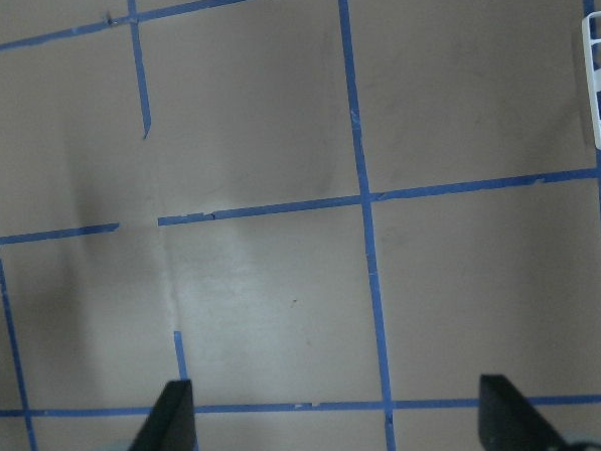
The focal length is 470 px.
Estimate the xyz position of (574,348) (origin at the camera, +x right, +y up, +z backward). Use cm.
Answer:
(29.0, -13.1, -49.7)

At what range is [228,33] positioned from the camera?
0.525 metres

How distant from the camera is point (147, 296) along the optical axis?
0.584m

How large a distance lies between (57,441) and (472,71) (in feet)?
2.291

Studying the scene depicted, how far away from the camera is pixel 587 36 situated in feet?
1.473

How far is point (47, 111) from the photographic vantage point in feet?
1.897

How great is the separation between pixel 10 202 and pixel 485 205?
22.93 inches

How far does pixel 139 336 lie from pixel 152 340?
0.71 inches

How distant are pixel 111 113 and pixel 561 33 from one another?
0.501 meters

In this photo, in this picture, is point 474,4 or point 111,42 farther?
point 111,42

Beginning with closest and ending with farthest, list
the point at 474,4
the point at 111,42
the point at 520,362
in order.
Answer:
the point at 474,4 < the point at 520,362 < the point at 111,42

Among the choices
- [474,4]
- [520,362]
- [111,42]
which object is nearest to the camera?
[474,4]

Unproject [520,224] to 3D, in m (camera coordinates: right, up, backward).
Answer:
(0.231, 0.001, -0.492)

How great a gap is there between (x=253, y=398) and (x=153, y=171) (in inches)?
11.82

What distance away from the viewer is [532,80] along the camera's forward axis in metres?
0.473

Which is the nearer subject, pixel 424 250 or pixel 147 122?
pixel 424 250

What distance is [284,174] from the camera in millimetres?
532

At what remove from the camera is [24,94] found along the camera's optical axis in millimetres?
581

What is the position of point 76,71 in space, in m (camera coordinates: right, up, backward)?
(-0.273, 0.187, -0.565)

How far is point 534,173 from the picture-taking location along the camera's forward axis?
483mm

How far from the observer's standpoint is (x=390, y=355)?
535 mm

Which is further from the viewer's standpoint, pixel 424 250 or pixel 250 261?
pixel 250 261

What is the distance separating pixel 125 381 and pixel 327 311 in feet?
0.929
